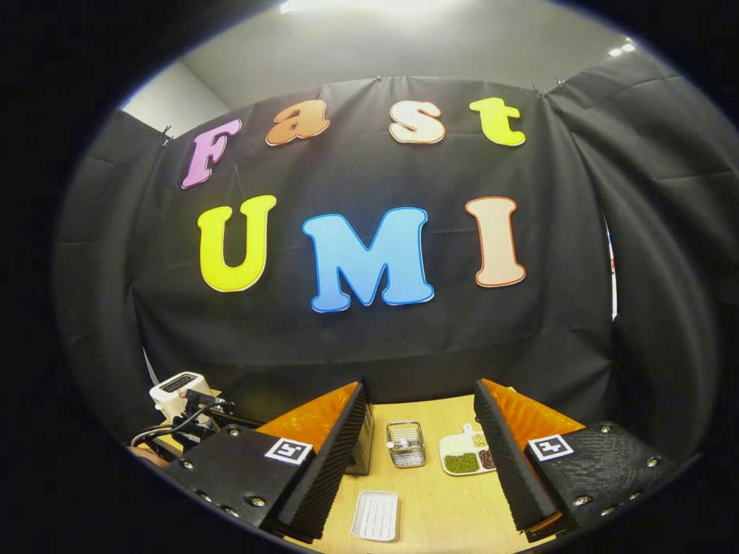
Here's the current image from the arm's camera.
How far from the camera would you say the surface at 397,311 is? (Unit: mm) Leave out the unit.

690

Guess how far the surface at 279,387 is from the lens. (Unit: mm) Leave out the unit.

703

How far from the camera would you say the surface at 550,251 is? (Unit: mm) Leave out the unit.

626

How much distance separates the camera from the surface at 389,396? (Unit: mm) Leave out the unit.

682

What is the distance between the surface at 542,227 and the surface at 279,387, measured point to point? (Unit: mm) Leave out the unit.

1043

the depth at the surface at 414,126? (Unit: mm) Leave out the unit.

687

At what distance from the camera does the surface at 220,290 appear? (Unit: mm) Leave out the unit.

692

